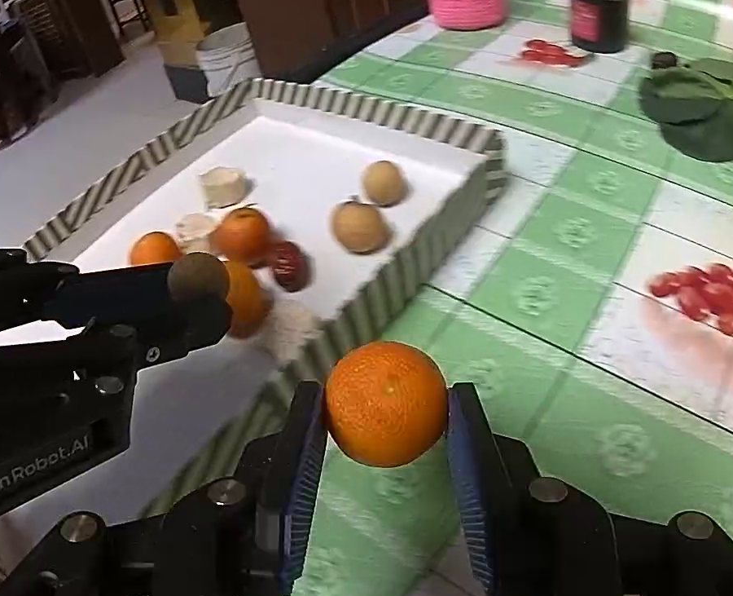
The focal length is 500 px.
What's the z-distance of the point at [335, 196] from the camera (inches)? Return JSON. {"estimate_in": 11.5}
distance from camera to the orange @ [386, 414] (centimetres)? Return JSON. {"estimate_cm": 10.9}
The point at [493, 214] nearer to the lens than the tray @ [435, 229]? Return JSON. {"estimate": false}
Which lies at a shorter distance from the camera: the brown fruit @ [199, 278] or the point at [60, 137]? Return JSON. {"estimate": "brown fruit @ [199, 278]"}
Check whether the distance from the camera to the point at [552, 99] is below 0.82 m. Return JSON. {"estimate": true}
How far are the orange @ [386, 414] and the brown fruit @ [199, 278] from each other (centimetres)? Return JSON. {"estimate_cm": 9.4}
